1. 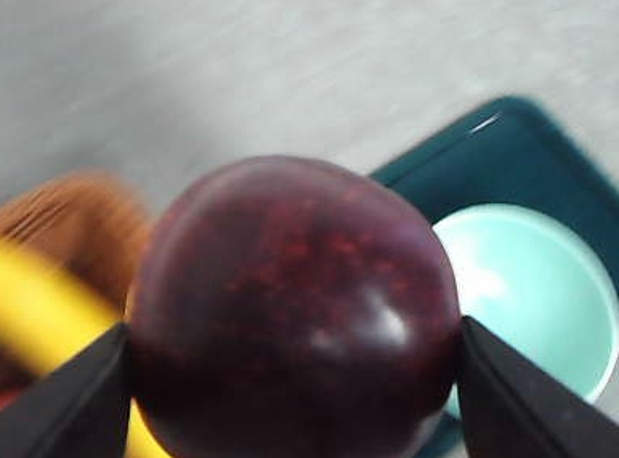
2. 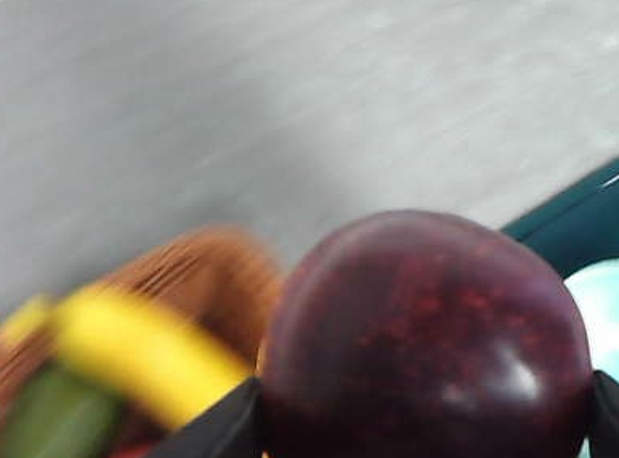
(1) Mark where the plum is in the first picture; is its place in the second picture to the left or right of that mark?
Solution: Right.
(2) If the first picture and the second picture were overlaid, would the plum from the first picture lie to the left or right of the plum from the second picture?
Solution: Left.
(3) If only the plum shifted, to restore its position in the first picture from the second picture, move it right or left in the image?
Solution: Left.
